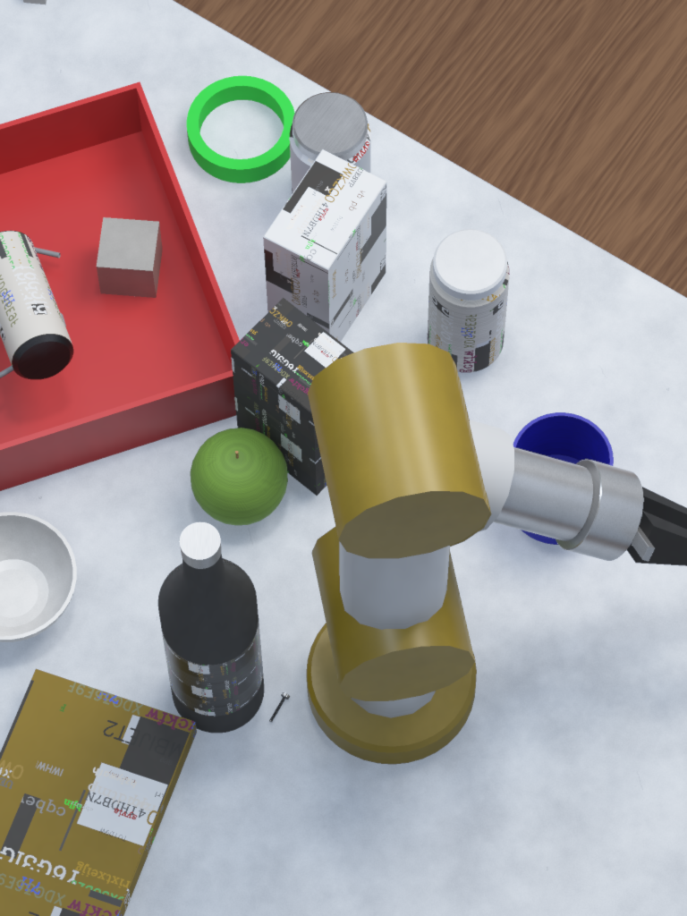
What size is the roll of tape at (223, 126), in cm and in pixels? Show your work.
True size ≈ 9.1 cm
Edge pixels: (187, 123), (289, 134)
Size in pixels = √((289 - 187)² + (134 - 123)²) = 103 px
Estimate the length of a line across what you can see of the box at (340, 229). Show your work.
True size ≈ 13.3 cm
Edge pixels: (292, 304), (375, 176)
Size in pixels = √((375 - 292)² + (304 - 176)²) = 153 px
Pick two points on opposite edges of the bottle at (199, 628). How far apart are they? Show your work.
True size ≈ 7.5 cm
Edge pixels: (162, 633), (259, 621)
Size in pixels = √((259 - 162)² + (633 - 621)²) = 98 px
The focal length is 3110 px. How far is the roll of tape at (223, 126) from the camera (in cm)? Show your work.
Depth = focal length · true size / size in pixels = 3110 · 9.1 / 103 = 274.8 cm
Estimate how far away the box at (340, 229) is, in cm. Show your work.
Depth = focal length · true size / size in pixels = 3110 · 13.3 / 153 = 270.3 cm
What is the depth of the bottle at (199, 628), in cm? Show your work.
Depth = focal length · true size / size in pixels = 3110 · 7.5 / 98 = 238.0 cm
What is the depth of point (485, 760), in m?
2.52
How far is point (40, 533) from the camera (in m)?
2.58
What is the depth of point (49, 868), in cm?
245.6
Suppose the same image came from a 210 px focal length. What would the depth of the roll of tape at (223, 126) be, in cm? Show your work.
Depth = focal length · true size / size in pixels = 210 · 9.1 / 103 = 18.6 cm
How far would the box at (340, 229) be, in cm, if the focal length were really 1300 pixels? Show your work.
Depth = focal length · true size / size in pixels = 1300 · 13.3 / 153 = 113.0 cm
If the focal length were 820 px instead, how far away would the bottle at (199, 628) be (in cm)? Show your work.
Depth = focal length · true size / size in pixels = 820 · 7.5 / 98 = 62.8 cm
